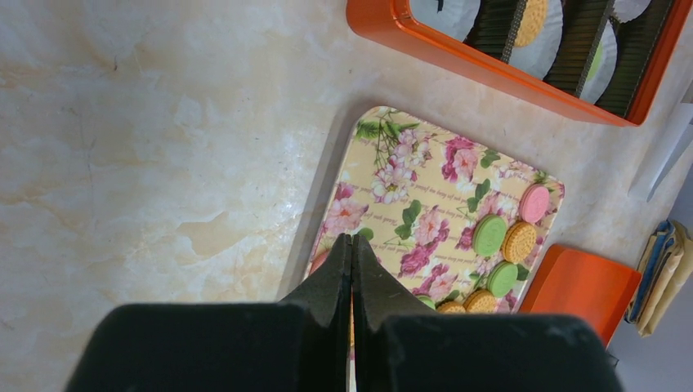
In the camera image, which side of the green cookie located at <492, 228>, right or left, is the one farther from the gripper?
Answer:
right
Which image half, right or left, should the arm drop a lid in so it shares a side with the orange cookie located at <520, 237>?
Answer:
right
